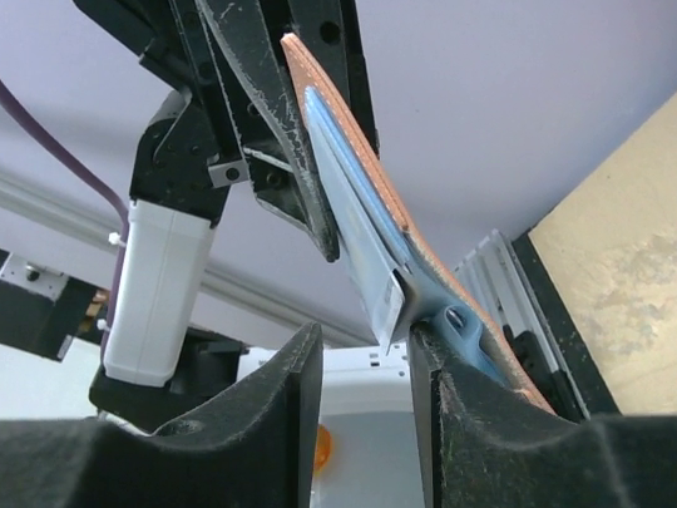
Does the camera see pixel x=459, y=333 from a shorter distance than pixel x=583, y=306?
A: Yes
B: No
Answer: A
Does the camera see pixel x=309, y=427 from a shorter distance than pixel x=118, y=118?
A: No
B: Yes
Answer: B
Does the camera see pixel x=26, y=152 from a shorter distance than pixel x=159, y=328?
A: No
B: Yes
Answer: A
Find the depth of pixel x=426, y=93.
A: 42 inches
B: 76 inches
C: 13 inches
D: 24 inches
Answer: D
Pixel x=309, y=427 from pixel x=459, y=333, distance?
A: 1 inch
B: 2 inches
Answer: B
How much is the distance from pixel x=426, y=93 to pixel x=26, y=152?
A: 13 inches
B: 20 inches
Answer: B
